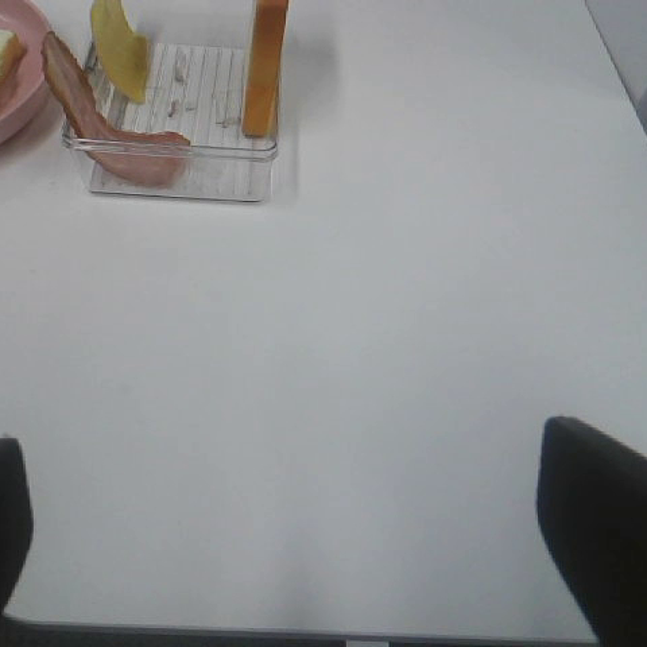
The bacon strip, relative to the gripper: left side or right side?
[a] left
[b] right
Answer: [a]
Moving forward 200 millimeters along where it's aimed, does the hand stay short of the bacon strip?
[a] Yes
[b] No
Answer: [a]
